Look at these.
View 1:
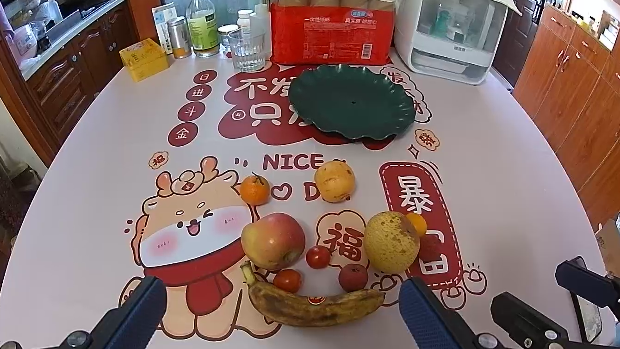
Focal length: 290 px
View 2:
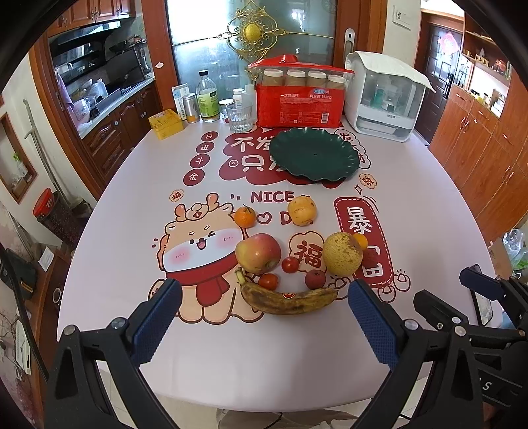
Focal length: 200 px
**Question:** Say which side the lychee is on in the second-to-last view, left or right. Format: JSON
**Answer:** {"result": "right"}

